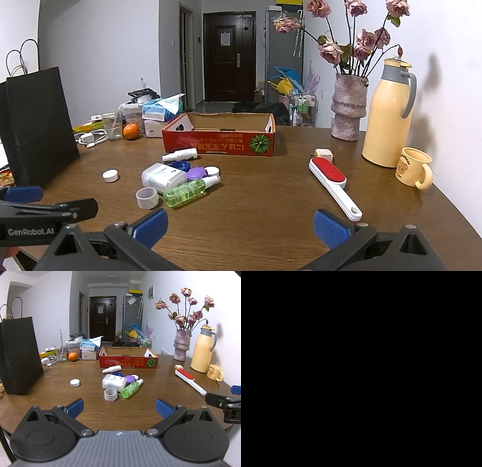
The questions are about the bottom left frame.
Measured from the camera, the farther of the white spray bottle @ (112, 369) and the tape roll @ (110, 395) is the white spray bottle.
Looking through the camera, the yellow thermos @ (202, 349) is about 577mm away.
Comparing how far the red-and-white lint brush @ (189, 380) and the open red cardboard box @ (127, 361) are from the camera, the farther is the open red cardboard box.
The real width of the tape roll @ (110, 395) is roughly 46mm.
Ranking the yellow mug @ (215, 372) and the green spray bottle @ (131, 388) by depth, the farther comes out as the yellow mug.
